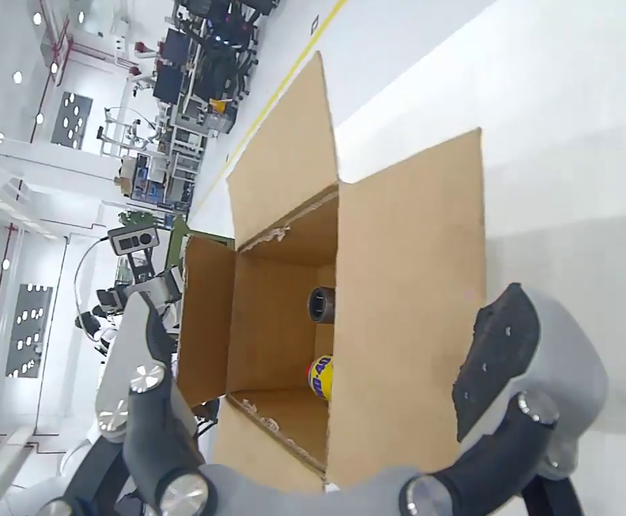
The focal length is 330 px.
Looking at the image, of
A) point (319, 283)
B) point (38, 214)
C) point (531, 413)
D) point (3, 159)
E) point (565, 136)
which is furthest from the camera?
point (38, 214)

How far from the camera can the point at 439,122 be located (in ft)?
1.354

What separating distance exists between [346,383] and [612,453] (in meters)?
0.198

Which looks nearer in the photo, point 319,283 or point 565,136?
point 565,136

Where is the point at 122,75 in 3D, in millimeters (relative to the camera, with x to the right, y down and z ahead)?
(-3659, -3488, 6259)

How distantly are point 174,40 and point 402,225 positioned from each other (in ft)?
18.126

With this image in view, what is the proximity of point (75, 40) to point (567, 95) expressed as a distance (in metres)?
8.410

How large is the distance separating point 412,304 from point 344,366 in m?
0.075

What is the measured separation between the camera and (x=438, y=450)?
0.530ft

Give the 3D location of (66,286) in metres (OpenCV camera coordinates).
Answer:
(-4.678, 0.539, 6.068)

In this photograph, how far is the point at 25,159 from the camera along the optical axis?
16.481ft

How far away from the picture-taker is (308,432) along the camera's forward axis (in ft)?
1.057

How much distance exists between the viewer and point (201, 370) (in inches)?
18.41

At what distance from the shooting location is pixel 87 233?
20.328 feet

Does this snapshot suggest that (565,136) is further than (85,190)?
No

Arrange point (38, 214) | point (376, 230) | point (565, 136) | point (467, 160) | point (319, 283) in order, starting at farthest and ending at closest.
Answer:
1. point (38, 214)
2. point (319, 283)
3. point (565, 136)
4. point (376, 230)
5. point (467, 160)

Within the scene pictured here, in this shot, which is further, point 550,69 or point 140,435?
point 550,69

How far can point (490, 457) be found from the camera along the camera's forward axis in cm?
6.0

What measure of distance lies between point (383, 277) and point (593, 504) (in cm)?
23.1

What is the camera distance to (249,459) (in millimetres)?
358

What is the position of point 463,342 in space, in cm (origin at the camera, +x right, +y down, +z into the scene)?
(7.8, 4.4, 16.3)

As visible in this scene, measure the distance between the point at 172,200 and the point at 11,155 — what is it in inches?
95.39

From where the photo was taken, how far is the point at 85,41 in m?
6.055
